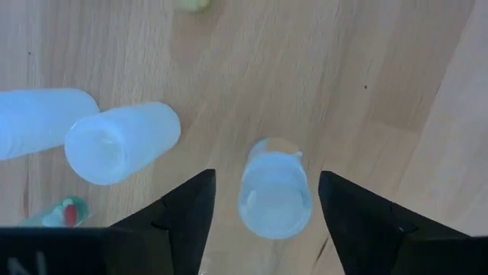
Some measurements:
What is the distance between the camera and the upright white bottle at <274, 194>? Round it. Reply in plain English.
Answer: Looks like 4 inches.
